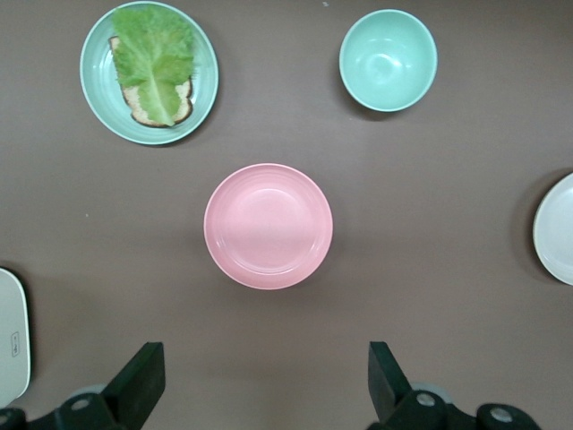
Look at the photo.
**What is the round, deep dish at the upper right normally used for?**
It is a bowl, normally used for holding or serving food.

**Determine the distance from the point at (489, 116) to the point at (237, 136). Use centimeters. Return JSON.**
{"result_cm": 40}

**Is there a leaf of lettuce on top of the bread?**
Yes, there is.

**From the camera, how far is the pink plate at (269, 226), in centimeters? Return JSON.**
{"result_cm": 56}

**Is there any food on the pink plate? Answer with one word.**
No

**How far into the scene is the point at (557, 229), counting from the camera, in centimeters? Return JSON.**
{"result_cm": 55}

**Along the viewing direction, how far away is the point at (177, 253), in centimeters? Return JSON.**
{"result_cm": 57}

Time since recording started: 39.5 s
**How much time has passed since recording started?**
39.5 seconds

